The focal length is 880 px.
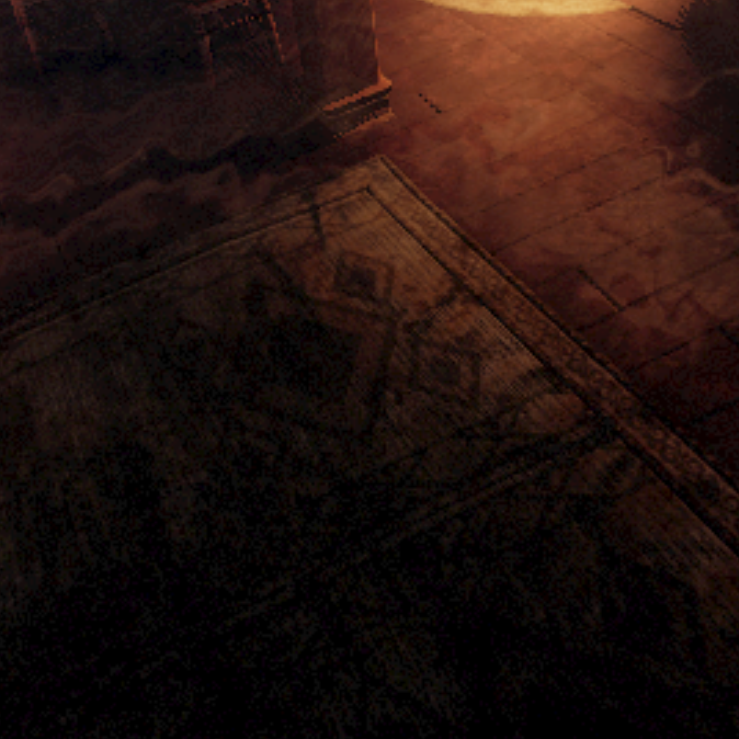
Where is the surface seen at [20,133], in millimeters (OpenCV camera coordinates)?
(-1962, -1306, 4600)

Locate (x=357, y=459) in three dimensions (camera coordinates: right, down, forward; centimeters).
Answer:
(-6, 27, 302)

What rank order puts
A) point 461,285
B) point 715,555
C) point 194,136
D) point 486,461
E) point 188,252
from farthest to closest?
point 194,136
point 188,252
point 461,285
point 486,461
point 715,555

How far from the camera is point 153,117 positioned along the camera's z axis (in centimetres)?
458

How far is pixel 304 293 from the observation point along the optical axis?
354 centimetres

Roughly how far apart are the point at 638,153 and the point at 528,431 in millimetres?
1643

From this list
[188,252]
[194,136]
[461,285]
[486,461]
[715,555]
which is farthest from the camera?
[194,136]

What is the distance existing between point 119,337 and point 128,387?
0.27 metres

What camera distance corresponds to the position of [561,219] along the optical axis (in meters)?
3.76

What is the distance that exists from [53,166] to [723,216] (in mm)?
3147

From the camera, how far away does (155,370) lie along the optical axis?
335cm

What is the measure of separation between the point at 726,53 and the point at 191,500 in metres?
3.43

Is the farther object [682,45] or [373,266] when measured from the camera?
[682,45]

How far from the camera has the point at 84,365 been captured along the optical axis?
3.40m

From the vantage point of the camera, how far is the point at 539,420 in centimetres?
308

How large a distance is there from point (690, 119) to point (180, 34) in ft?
9.06

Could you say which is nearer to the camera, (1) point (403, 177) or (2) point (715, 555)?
(2) point (715, 555)

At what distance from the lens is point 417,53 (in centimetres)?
475

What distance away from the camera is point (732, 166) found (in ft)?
12.8

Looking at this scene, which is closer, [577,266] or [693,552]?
[693,552]

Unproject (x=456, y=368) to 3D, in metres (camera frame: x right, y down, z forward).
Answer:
(0.29, -0.03, 3.24)

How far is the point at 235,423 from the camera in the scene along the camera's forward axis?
316 centimetres

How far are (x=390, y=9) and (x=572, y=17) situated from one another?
1.06 m
